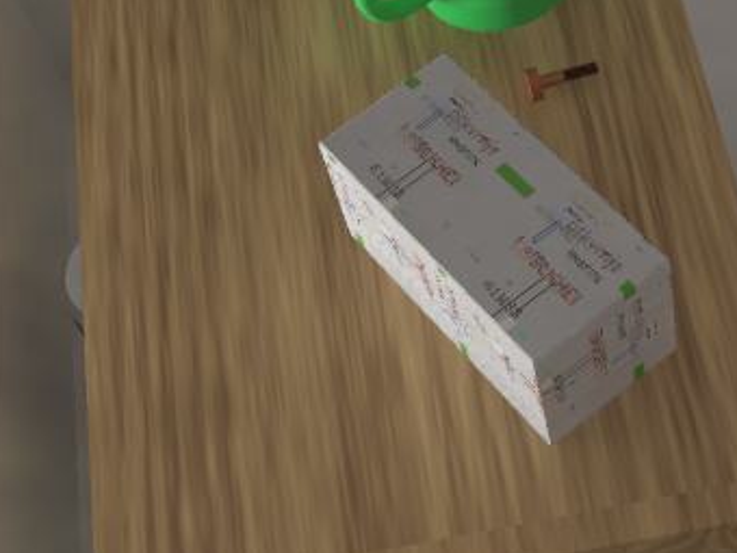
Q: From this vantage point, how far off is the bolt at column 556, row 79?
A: 752 millimeters.
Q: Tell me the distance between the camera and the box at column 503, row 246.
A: 645 millimeters.
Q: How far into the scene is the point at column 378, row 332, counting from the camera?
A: 714 millimeters.
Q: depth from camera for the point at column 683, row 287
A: 700 millimeters.
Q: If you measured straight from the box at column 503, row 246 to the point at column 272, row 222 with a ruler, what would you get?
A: 141 millimeters.
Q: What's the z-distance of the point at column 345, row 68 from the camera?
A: 788 millimeters.
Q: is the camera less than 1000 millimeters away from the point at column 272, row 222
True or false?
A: True.
